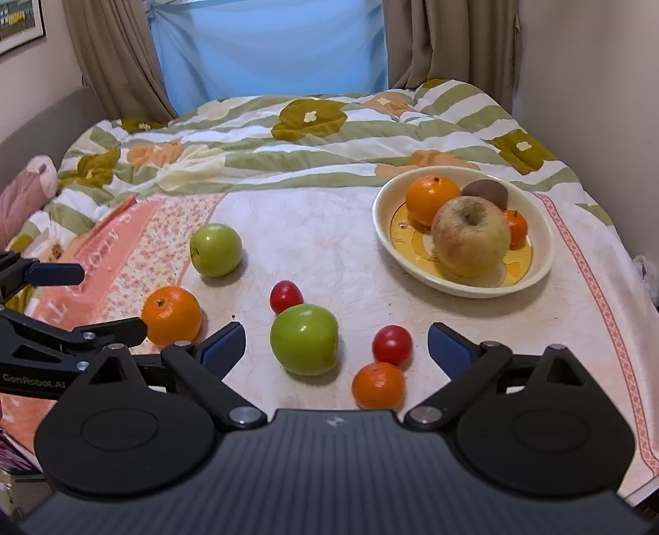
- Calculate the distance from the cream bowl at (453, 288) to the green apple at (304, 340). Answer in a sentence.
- My estimate is 0.12 m.
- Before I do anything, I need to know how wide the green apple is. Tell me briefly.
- roughly 0.05 m
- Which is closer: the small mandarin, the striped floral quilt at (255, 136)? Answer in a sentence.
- That would be the small mandarin.
